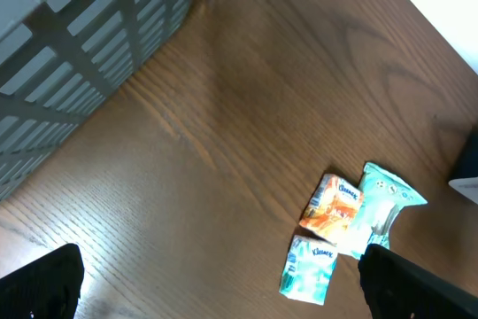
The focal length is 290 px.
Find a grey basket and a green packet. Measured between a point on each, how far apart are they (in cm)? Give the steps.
Grey basket: at (20, 97), depth ≈ 13.0 cm
Green packet: at (312, 253), depth ≈ 34.0 cm
Gap in the image plane ≈ 24.6 cm
Depth gap = 34.0 - 13.0 = 21.0 cm
Straight-line distance = √(gap in the image plane² + depth gap²) = √(24.6² + 21.0²) = 32.3 cm
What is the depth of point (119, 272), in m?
0.329
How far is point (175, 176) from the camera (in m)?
0.339
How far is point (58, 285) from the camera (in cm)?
8.5
